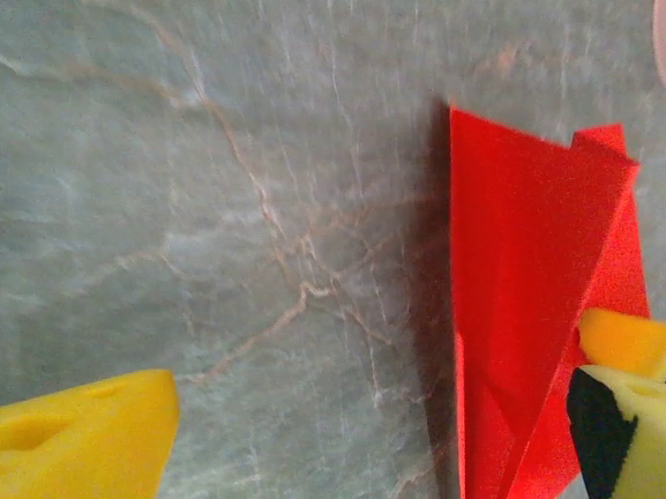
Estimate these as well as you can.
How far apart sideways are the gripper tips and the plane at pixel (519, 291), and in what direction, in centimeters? From here, 5 centimeters to the right.
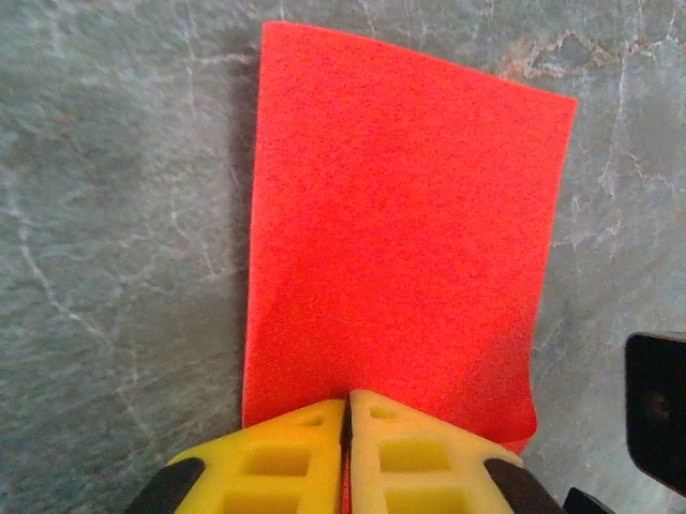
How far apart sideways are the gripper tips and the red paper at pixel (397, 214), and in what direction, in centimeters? From here, 1 centimeter to the right.
